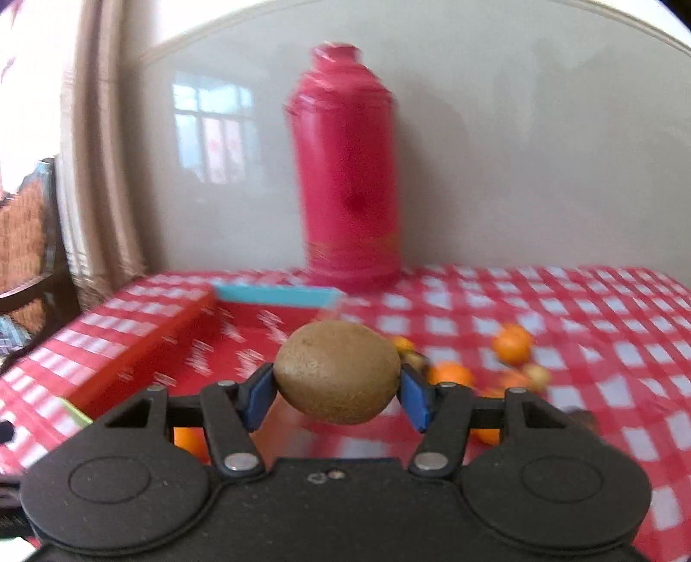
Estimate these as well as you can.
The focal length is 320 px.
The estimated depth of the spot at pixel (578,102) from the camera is 37cm.
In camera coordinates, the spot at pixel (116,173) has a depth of 57cm.
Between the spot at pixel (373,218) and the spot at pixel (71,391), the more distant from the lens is the spot at pixel (373,218).
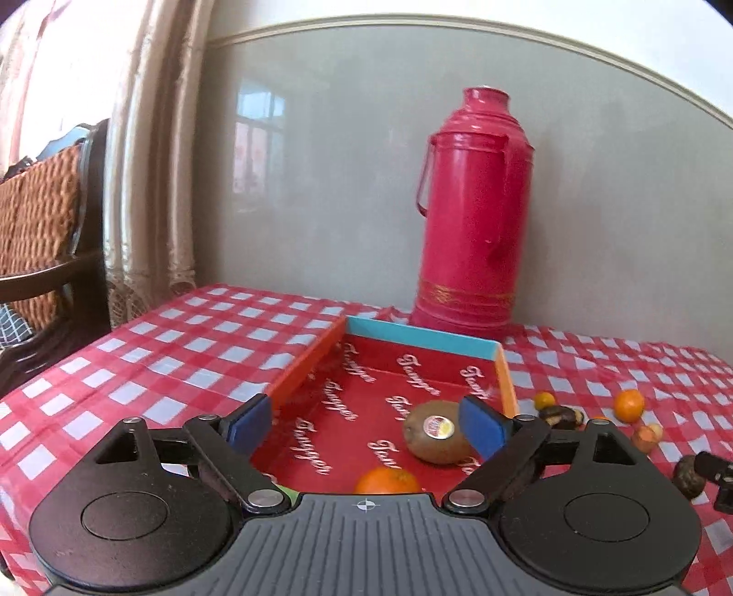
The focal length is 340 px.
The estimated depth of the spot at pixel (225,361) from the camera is 36cm.
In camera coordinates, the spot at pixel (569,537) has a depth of 4cm.
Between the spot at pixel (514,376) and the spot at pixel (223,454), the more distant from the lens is the spot at pixel (514,376).
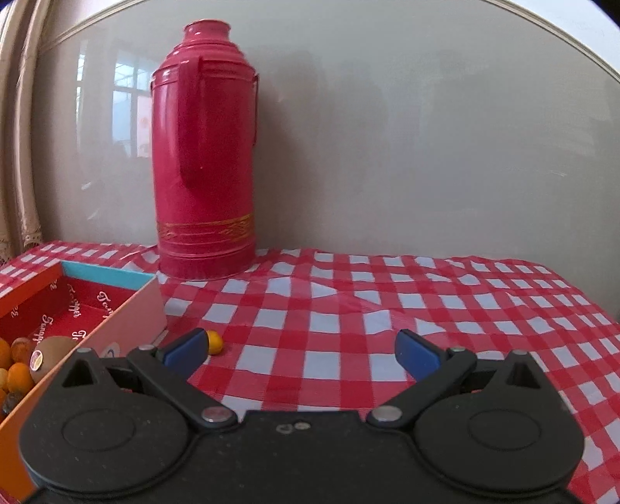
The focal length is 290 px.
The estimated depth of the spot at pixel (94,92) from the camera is 41cm.
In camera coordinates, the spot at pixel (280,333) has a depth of 27cm.
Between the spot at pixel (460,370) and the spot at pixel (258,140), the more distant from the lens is the spot at pixel (258,140).
